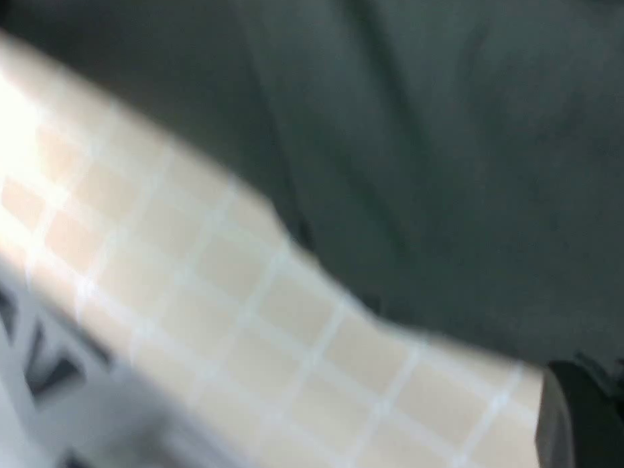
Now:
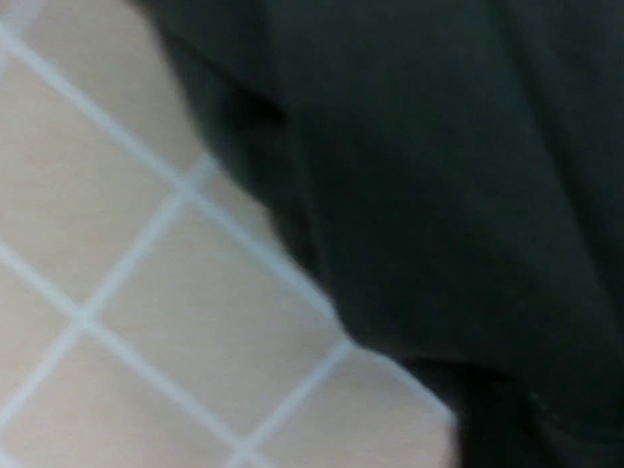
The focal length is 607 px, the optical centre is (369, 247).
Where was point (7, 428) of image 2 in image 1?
[192, 375]
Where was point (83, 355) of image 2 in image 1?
[221, 334]
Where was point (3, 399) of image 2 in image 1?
[191, 362]
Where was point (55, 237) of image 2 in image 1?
[210, 289]
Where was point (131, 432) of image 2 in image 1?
[242, 364]
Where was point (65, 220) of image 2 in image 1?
[213, 282]
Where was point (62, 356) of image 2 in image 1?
[214, 337]
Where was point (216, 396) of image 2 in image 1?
[273, 340]
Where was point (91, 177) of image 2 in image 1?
[222, 263]
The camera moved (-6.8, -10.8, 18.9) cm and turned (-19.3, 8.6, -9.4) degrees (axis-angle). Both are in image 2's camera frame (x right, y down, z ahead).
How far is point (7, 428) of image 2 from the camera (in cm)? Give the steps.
Match in image 1: (192, 375)
Lens distortion: small
Corrected for the turn = (192, 375) rotated by (19.3, -8.6, 9.4) degrees = (86, 130)
Parallax in y = 130 - 428 = -298 px
Pixels from centre = 130 - 247 = -117 px
Depth = (focal length · move down - pixels from centre · move ahead) / parallax = (607 · (-10.8) - (-117) · 18.9) / (-298) = (-6555.6 - (-2211.3)) / (-298) = -4344.3 / (-298) = 14.6 cm
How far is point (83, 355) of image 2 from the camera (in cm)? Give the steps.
Match in image 1: (221, 334)
Lens distortion: small
Corrected for the turn = (221, 334) rotated by (19.3, -8.6, 9.4) degrees = (121, 92)
Parallax in y = 92 - 355 = -263 px
Pixels from centre = 92 - 247 = -155 px
Depth = (focal length · move down - pixels from centre · move ahead) / parallax = (607 · (-10.8) - (-155) · 18.9) / (-263) = (-6555.6 - (-2929.5)) / (-263) = -3626.1 / (-263) = 13.8 cm
